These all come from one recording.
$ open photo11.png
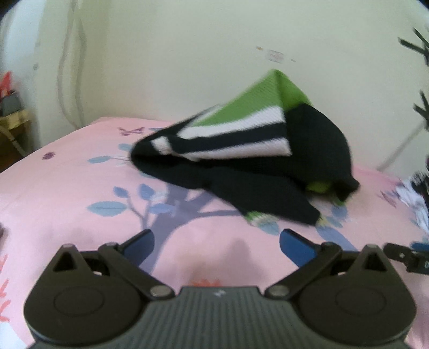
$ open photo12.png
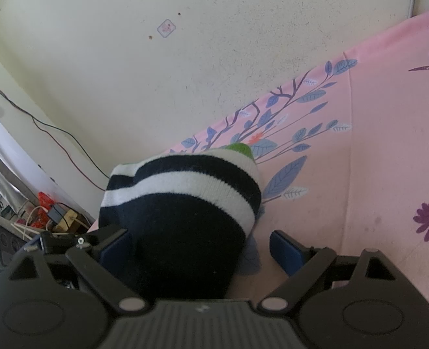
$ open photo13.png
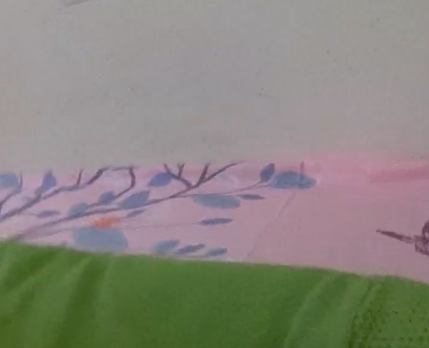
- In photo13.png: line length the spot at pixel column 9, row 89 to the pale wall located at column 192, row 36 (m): 0.254
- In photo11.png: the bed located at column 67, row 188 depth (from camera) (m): 0.194
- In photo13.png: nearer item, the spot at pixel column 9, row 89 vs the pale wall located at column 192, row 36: pale wall located at column 192, row 36
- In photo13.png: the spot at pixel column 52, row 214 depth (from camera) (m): 0.433
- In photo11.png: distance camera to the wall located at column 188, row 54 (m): 0.358
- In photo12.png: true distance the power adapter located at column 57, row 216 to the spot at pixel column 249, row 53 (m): 0.773
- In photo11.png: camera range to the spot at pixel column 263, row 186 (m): 0.216
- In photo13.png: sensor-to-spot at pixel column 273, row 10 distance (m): 0.421
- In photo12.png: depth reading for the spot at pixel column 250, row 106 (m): 0.428
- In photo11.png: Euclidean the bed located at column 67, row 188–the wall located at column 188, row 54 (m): 0.350
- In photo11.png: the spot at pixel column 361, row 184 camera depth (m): 0.366
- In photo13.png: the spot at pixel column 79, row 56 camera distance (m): 0.494
